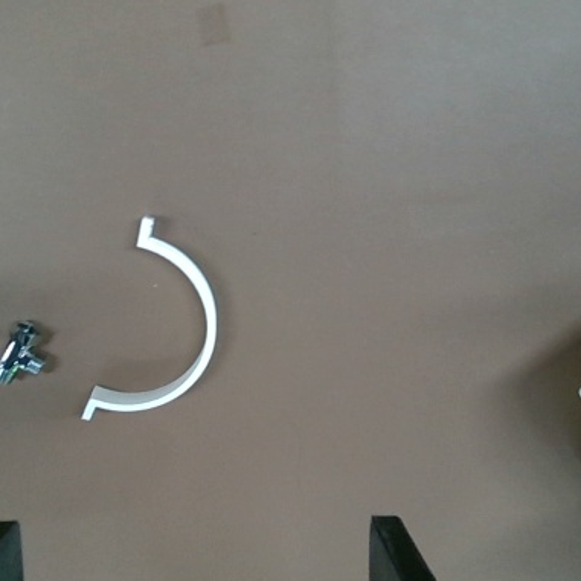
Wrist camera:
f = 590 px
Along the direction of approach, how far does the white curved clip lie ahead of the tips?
About 37.0 centimetres.
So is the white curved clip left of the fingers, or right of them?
Left.
